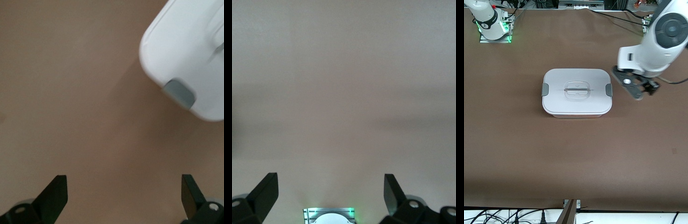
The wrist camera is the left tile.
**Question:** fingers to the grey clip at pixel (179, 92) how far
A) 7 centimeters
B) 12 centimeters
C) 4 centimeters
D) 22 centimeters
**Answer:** D

